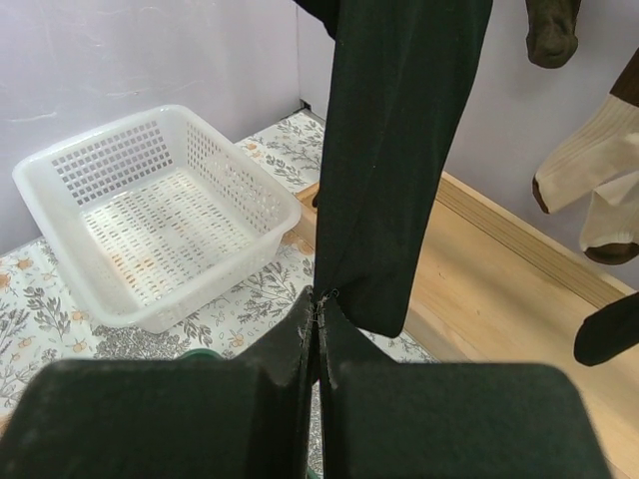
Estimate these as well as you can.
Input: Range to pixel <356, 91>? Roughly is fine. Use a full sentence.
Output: The z-distance from the camera to pixel <356, 91> is 146 mm.
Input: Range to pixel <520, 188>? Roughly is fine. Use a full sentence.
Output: The z-distance from the camera to pixel <520, 188> is 580 mm.
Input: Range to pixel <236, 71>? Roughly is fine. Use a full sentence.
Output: The z-distance from the camera to pixel <236, 71> is 716 mm.
